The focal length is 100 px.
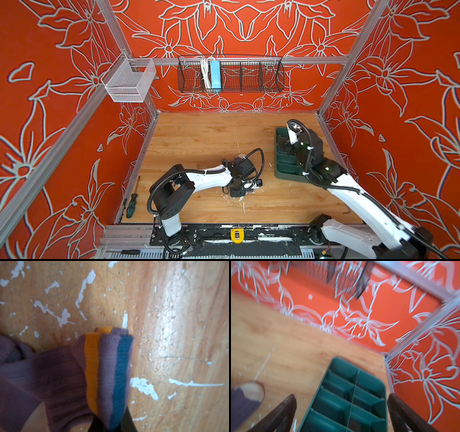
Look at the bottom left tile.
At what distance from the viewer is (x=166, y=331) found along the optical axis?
0.284 feet

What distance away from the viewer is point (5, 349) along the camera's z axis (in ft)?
0.301

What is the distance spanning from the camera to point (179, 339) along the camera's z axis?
88 mm

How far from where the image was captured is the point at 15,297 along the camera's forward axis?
0.087m

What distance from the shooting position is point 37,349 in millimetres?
100

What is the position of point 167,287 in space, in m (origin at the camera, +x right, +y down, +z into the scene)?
(0.043, -0.045, 0.078)

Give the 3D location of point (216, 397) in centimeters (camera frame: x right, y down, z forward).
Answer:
(10.1, 4.8, 10.0)

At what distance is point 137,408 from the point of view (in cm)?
11.0

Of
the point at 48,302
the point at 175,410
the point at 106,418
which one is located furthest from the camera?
the point at 175,410

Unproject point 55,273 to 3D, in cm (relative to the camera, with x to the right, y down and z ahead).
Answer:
(-5.1, -5.9, 8.0)

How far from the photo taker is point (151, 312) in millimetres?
83

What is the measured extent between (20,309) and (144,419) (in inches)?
6.70

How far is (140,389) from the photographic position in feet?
0.339

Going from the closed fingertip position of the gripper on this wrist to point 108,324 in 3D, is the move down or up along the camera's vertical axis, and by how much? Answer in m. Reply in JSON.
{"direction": "up", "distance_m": 0.067}

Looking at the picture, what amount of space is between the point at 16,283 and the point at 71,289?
5.3cm

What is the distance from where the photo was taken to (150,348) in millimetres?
91

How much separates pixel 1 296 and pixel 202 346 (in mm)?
193

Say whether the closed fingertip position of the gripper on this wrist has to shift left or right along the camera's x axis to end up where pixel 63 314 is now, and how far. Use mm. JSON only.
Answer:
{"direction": "left", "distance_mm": 45}

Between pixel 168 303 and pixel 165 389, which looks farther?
pixel 165 389

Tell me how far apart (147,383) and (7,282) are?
16.2cm

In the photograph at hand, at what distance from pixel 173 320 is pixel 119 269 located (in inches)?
2.35

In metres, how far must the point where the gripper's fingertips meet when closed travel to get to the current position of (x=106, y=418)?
0.033

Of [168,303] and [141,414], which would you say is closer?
[168,303]

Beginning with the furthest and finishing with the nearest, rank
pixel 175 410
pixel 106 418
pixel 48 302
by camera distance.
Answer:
pixel 175 410
pixel 48 302
pixel 106 418

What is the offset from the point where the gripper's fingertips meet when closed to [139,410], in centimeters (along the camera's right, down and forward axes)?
(3.1, 1.9, 1.5)

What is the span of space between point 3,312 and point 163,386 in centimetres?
17.5
